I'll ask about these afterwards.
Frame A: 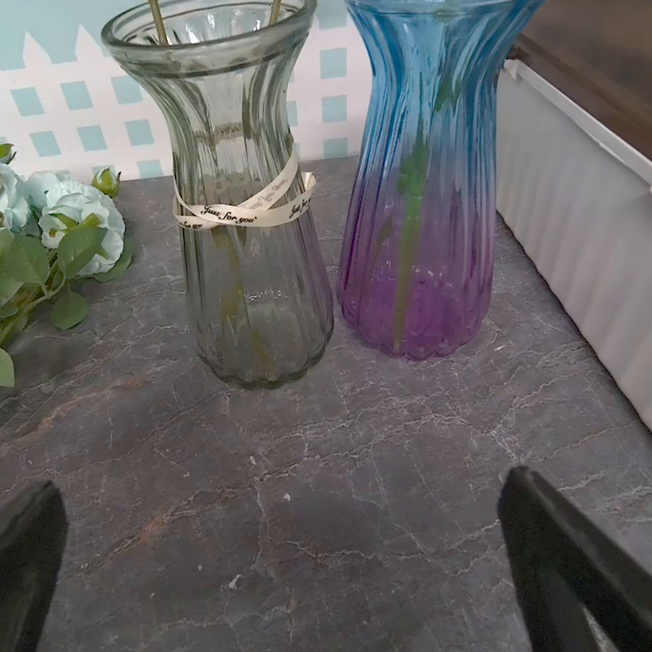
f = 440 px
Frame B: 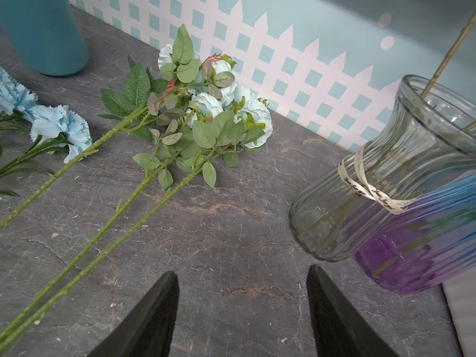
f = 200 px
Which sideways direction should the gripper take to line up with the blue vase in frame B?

Left.

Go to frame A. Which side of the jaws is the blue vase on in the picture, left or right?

Right.

